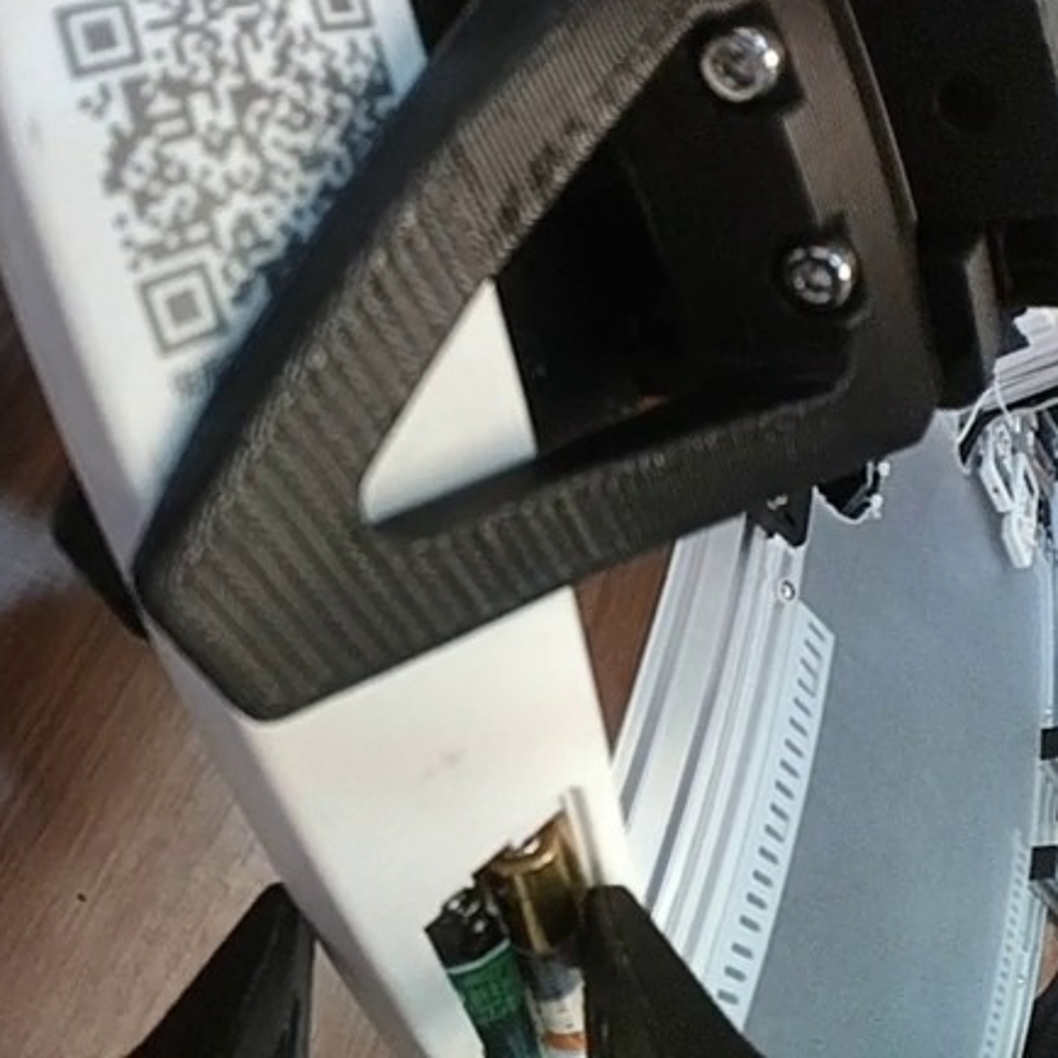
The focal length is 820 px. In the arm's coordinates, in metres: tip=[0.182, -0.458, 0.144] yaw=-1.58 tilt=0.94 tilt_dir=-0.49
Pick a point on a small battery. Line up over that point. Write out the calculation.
Small battery: pixel (469, 937)
Going straight down, the gripper lands at: (446, 923)
Offset right in the image ≈ -0.007 m (as if seen from straight overhead; perspective puts the point's pixel right of the landing spot)
Offset up in the image ≈ 0.001 m
Image right, in the arm's axes = (cos(yaw), sin(yaw)) = (cos(-1.58), sin(-1.58)) = (-0.009, -1.000)
Image up, in the arm's axes = (-sin(yaw), cos(yaw)) = (1.000, -0.009)
Move = offset right · image right + offset up · image up = -0.007 · (-0.009, -1.000) + 0.001 · (1.000, -0.009) = (0.001, 0.007) m
Target = tip + move = (0.182, -0.458) + (0.001, 0.007) = (0.183, -0.451) m
Length of the move = √(0.001² + 0.007²) = 0.007 m
Lined up to begin with (within 0.02 m)? 0.007 < 0.02, so yes
